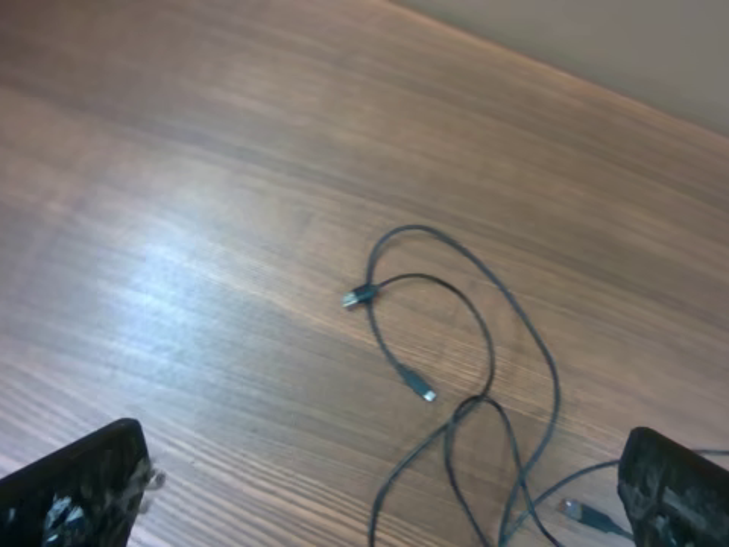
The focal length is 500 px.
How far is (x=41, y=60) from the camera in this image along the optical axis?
52.0 cm

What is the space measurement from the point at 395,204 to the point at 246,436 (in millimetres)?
256

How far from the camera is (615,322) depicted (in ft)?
1.543

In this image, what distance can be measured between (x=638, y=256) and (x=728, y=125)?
0.214m

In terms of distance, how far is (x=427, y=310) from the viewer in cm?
46.3

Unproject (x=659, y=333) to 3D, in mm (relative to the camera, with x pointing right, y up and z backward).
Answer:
(293, -59, -470)

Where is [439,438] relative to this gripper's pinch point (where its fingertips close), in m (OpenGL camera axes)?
(0.062, -0.111, -0.334)

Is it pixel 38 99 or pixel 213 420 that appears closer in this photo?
pixel 213 420

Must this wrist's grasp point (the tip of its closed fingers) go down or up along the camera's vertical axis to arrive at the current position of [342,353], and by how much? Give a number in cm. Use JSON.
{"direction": "down", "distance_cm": 3.8}

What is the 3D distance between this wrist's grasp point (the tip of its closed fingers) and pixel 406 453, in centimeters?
35.2

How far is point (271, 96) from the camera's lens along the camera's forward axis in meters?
0.524

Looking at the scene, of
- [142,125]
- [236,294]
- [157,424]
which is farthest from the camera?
[142,125]

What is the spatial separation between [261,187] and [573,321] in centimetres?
33.2

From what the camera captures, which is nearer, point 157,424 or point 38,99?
point 157,424

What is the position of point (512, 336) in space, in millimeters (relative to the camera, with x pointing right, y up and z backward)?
(141, -60, -460)

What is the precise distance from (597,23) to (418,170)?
0.245 meters

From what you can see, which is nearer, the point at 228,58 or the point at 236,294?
the point at 236,294

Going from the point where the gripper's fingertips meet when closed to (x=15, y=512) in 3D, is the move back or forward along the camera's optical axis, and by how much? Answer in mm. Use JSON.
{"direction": "back", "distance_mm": 30}

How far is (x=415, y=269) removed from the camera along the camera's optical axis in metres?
0.475

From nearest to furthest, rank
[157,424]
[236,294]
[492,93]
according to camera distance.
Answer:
[157,424] → [236,294] → [492,93]

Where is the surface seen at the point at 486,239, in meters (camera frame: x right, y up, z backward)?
(0.123, 0.034, -0.489)

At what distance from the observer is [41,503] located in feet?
0.227

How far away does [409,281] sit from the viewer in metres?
0.471

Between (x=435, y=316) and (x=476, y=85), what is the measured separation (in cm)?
27.0

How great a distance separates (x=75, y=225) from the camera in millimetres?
468

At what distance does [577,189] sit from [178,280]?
0.412 m

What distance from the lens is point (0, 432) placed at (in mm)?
412
